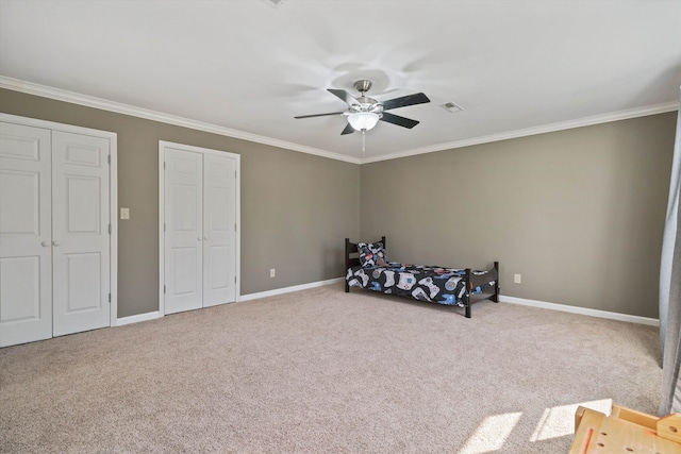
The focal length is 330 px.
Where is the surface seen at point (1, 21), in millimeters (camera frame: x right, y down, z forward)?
(-2201, -1334, 2117)

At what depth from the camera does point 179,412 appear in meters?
2.01

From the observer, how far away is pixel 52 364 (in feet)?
8.79

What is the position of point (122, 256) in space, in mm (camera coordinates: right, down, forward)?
(-2478, 339, 3713)

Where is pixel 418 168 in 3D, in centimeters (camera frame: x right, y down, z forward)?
(137, -103, 572)

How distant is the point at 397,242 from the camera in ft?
19.7

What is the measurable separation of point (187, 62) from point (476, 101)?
280 cm

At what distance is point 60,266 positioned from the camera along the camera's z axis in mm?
3314

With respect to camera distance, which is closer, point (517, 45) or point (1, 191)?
point (517, 45)

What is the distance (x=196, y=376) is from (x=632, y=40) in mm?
3980

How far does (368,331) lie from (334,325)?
40cm

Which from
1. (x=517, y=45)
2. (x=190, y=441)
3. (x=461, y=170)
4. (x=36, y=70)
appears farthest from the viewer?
(x=461, y=170)

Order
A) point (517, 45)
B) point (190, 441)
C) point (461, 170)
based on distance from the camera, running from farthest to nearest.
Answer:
point (461, 170), point (517, 45), point (190, 441)

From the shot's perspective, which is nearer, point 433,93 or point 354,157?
point 433,93

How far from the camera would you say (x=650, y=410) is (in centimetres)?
201

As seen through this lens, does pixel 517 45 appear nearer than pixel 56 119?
Yes

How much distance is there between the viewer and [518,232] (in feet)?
15.2

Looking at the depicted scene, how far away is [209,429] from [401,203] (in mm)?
4771

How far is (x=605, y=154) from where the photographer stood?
3.96 meters

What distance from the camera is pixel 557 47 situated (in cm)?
240

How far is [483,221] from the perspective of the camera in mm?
4965

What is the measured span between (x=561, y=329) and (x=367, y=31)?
3.55 metres

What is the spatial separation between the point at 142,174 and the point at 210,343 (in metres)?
2.18
